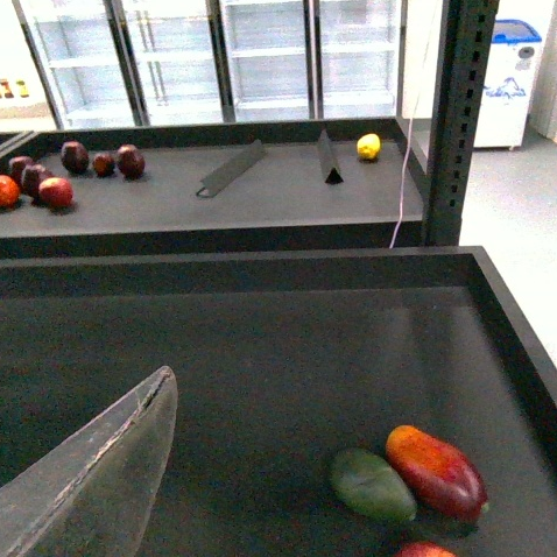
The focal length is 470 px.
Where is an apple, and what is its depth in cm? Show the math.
Position in the image: (55, 190)
Edges: (55, 177), (55, 208)
Size in pixels = 208 - 177 = 31 px
Actual size ~ 7.6 cm
Depth = focal length * actual size / size in pixels = 470 * 7.6 / 31 = 115.2 cm
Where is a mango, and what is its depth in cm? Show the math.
Position in the image: (438, 472)
Edges: (394, 429), (479, 514)
Size in pixels = sqrt((479 - 394)**2 + (514 - 429)**2) = 120 px
Actual size ~ 12.4 cm
Depth = focal length * actual size / size in pixels = 470 * 12.4 / 120 = 48.6 cm
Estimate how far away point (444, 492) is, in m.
0.461
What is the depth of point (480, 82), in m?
0.687
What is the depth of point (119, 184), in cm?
128.0
